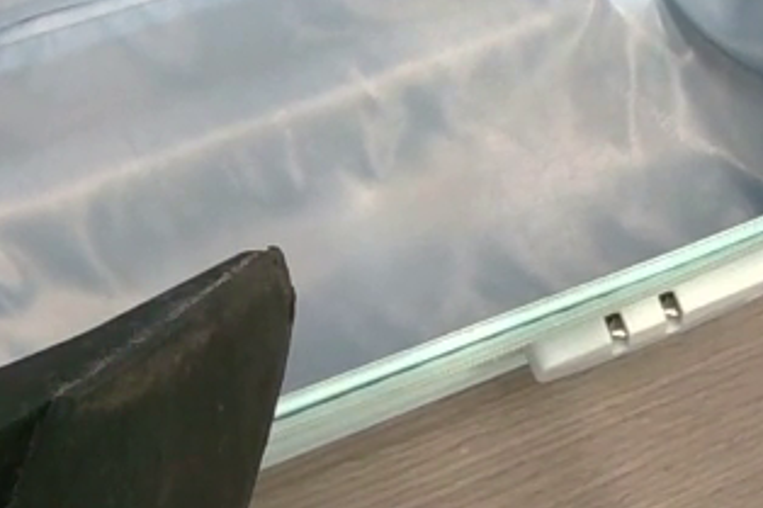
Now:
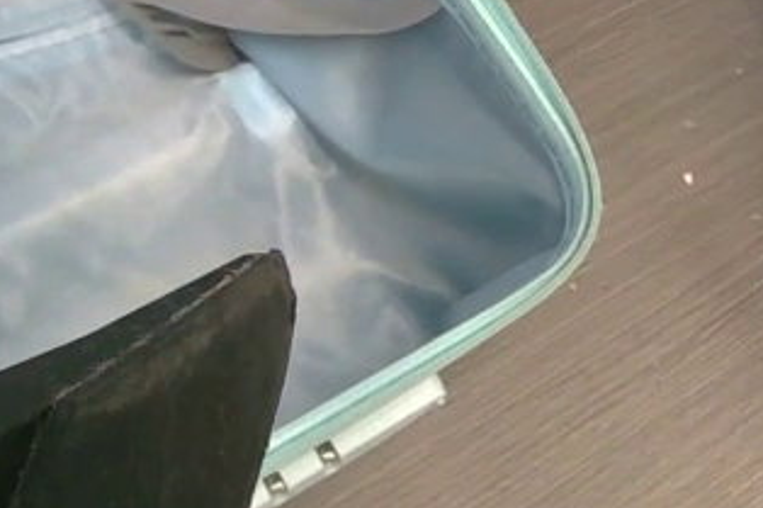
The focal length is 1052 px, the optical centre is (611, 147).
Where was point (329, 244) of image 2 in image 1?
[676, 124]
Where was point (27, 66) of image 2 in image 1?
out of view
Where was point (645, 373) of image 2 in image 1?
out of view
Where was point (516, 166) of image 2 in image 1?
out of view
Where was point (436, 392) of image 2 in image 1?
out of view
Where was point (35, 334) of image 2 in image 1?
[400, 175]
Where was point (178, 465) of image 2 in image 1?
on the gripper
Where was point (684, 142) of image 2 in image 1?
out of view
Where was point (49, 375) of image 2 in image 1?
on the gripper
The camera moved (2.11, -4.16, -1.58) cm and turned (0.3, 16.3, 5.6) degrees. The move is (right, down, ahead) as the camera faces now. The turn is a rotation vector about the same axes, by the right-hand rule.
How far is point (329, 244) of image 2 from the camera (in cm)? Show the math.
In image 1: (676, 124)
Lens distortion: small
With the camera's turn undone = (676, 124) rotated by (-0.3, -16.3, -5.6) degrees = (371, 138)
Parallax in y = 138 - 244 = -106 px
Pixels from centre = 138 - 147 = -9 px
Depth = (focal length · move down - pixels from centre · move ahead) / parallax = (1052 · (-4.16) - (-9) · (-1.58)) / (-106) = (-4376.32 - 14.22) / (-106) = -4390.54 / (-106) = 41.4 cm
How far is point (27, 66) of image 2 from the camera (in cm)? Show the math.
In image 1: out of view, so can't triangulate
Depth by eye ≈ 41.7 cm
